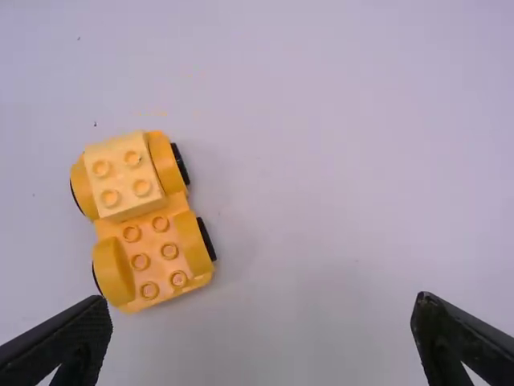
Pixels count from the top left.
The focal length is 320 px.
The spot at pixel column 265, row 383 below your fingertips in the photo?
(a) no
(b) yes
b
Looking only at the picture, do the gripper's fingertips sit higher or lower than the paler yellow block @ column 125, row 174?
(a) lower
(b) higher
a
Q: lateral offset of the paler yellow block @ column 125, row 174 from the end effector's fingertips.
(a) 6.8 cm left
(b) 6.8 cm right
a
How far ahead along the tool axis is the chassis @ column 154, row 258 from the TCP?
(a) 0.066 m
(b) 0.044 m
a
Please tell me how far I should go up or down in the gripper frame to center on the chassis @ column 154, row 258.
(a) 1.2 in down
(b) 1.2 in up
a
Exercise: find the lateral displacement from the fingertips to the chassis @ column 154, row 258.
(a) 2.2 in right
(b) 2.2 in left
b
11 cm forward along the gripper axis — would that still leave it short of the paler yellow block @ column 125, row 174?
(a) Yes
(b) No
b
